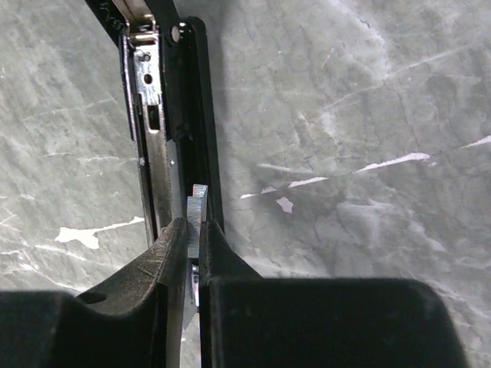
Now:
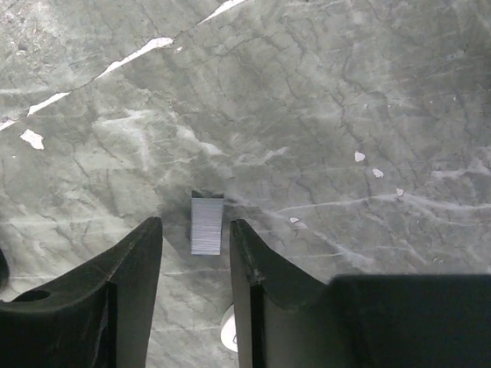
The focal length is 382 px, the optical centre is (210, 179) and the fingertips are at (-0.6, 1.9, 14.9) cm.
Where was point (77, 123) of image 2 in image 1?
[325, 201]
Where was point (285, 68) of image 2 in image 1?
out of view
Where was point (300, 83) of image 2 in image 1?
out of view
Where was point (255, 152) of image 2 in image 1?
[478, 257]
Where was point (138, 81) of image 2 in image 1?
[388, 180]
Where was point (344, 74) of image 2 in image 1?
out of view
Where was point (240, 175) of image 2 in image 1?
[457, 272]
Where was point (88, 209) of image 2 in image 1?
[309, 265]
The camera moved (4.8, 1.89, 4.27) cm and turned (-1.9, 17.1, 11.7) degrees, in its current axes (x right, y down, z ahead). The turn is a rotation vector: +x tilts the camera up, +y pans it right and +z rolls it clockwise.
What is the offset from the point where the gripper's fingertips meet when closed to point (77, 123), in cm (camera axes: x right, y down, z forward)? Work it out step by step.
Match in image 1: (325, 201)
Lens distortion: small
With the camera's turn undone = (325, 201) rotated by (1.9, -17.1, -11.7) degrees = (209, 176)
Shift in x = 209 - 77 = 132 px
Pixels from centre = 209 - 210 = -1 px
Depth = (focal length × move right - pixels from centre × move ahead) / shift = (382 × 4.8 - (-1) × 4.27) / 132 = (1833.6 - (-4.27)) / 132 = 1837.87 / 132 = 13.9 cm
Right of the camera = (x - centre x) × depth / focal length = (77 - 210) × 13.9 / 382 = -4.8 cm
Down from the camera = (y - centre y) × depth / focal length = (123 - 179) × 13.9 / 382 = -2.0 cm
Offset = (right, down, depth) - fingertips = (-4.8, -2.0, 13.9) - (-0.6, 1.9, 14.9) = (-4.2, -3.9, -1.0) cm
Is that point where the fingertips would close? no
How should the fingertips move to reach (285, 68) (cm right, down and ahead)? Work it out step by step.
Match in image 1: out of view, so can't triangulate
Estimated depth ≈ 13.0 cm
Right of the camera = (x - centre x) × depth / focal length = (285 - 210) × 13.0 / 382 = 2.6 cm
Down from the camera = (y - centre y) × depth / focal length = (68 - 179) × 13.0 / 382 = -3.8 cm
Offset = (right, down, depth) - fingertips = (2.6, -3.8, 13.0) - (-0.6, 1.9, 14.9) = (3.2, -5.7, -1.9) cm
Is that point where the fingertips would close? no
